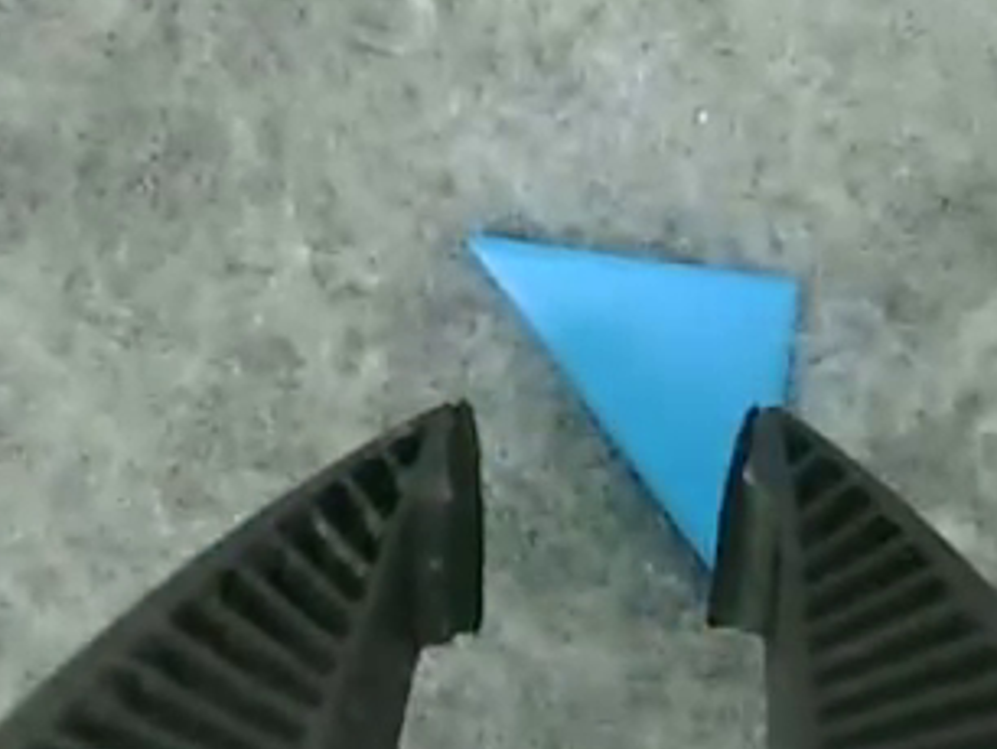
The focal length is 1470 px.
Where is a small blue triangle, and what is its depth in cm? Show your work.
Position in the image: (672, 346)
Opposite edges: (588, 404), (760, 275)
Size in the image = sqrt((760 - 588)**2 + (404 - 275)**2) = 215 px
True size ~ 2.2 cm
Distance from the camera = focal length * true size / size in the image = 1470 * 2.2 / 215 = 15.0 cm
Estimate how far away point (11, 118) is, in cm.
14.9
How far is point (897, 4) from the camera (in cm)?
16.4
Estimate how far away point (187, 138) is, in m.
0.151
